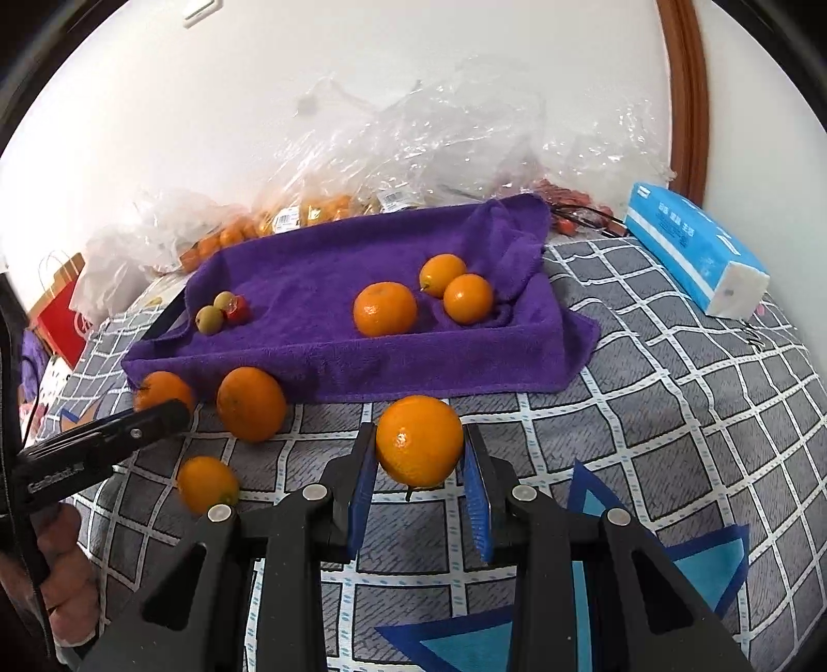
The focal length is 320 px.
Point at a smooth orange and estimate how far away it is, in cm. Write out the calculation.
Position in the image: (420, 442)
Opposite edges: (419, 395), (419, 487)
Size in pixels = 487 - 395 = 92 px
Physical size ≈ 3.2 cm
Distance = focal length * physical size / size in pixels = 320 * 3.2 / 92 = 11.1 cm
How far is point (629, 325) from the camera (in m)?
0.193
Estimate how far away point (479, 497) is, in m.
0.082
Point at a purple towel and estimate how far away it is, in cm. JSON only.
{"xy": [300, 280], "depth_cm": 29.0}
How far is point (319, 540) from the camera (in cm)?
6.3
